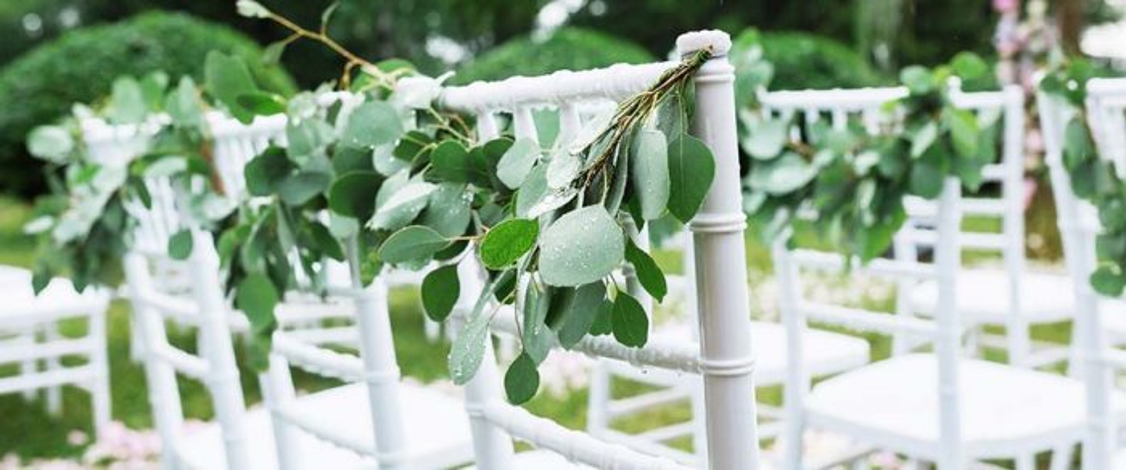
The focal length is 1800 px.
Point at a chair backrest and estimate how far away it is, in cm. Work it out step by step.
Location: (920, 208)
Opposite edges: (766, 92), (1020, 195)
Size in the image = √((1020 − 766)² + (195 − 92)²) = 274 px
Real size ≈ 40.6 cm
Depth = focal length × real size / size in the image = 1800 × 40.6 / 274 = 266.7 cm
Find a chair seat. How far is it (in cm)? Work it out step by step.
Location: (982, 403)
Opposite edges: (808, 399), (1084, 416)
Size in the image = √((1084 − 808)² + (416 − 399)²) = 277 px
Real size ≈ 36.0 cm
Depth = focal length × real size / size in the image = 1800 × 36.0 / 277 = 233.9 cm
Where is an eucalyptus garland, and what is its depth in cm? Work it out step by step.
Location: (862, 160)
Opposite edges: (747, 192), (994, 124)
Size in the image = √((994 − 747)² + (192 − 124)²) = 256 px
Real size ≈ 34.2 cm
Depth = focal length × real size / size in the image = 1800 × 34.2 / 256 = 240.5 cm
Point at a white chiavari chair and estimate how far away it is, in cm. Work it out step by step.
Location: (980, 206)
Opposite edges: (867, 90), (1064, 358)
Size in the image = √((1064 − 867)² + (358 − 90)²) = 333 px
Real size ≈ 55.0 cm
Depth = focal length × real size / size in the image = 1800 × 55.0 / 333 = 297.3 cm
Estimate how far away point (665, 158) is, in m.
1.519
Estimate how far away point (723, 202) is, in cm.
155.0
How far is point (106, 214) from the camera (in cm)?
235.9
